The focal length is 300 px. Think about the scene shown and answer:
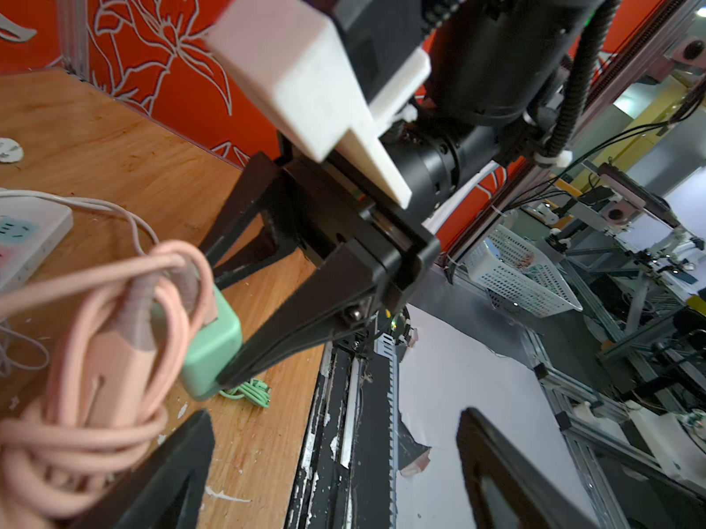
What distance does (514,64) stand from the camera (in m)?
0.125

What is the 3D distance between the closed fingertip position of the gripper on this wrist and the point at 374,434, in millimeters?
358

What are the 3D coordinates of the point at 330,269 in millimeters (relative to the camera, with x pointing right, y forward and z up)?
(-9, 122, -2)

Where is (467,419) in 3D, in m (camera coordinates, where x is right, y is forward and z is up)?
(0.034, 0.093, -0.043)

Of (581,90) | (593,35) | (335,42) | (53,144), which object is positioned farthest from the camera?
(53,144)

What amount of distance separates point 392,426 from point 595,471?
0.445 meters

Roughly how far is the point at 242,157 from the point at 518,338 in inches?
32.34

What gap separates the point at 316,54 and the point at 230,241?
99 millimetres

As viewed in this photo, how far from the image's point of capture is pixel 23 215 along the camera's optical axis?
0.326 meters

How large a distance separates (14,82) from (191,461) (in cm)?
79.7

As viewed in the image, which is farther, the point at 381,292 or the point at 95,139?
the point at 95,139

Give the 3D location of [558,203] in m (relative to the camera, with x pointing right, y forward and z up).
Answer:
(0.472, 0.712, 0.133)

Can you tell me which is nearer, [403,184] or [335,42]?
[335,42]

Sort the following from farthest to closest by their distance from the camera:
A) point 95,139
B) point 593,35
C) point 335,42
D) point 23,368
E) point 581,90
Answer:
point 95,139 → point 23,368 → point 581,90 → point 593,35 → point 335,42

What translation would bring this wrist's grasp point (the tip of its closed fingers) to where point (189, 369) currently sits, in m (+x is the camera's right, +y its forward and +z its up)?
(-0.055, 0.014, 0.011)

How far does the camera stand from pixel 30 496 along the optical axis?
2.56 inches

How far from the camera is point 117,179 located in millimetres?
471

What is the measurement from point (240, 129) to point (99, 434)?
755mm

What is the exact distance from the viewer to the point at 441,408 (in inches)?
19.64

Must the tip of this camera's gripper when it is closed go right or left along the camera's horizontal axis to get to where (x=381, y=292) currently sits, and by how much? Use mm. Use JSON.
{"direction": "right", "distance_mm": 20}

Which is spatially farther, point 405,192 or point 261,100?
point 405,192

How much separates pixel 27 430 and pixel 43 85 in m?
0.793

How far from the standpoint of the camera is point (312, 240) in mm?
176

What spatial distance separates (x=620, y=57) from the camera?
0.560 meters

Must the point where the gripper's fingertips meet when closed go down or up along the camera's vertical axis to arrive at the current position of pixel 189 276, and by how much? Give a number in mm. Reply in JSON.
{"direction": "up", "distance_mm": 44}

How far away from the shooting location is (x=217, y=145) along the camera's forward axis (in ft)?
2.403

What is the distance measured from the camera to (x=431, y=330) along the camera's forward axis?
62.3cm
